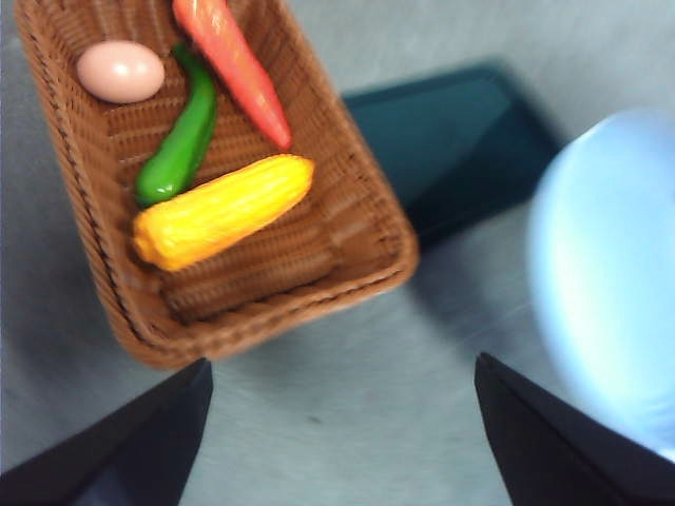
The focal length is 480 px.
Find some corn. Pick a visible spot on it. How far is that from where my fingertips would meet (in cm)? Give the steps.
Where the fingertips would meet: at (349, 368), depth: about 12.3 cm
Corn: at (222, 211), depth: about 30.9 cm
Ahead = object depth - fingertip depth = 30.9 - 12.3 = 18.6 cm
Right of the fingertips: about -8.0 cm
Down from the fingertips: about -5.7 cm
Total distance = sqrt(ahead^2 + right^2 + down^2) = sqrt(18.6^2 + (-8.0)^2 + (-5.7)^2) = 21.0 cm
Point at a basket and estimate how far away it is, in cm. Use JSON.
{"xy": [359, 200], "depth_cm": 35.5}
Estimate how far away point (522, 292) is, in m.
0.421
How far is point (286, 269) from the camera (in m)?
0.359
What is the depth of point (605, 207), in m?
0.319
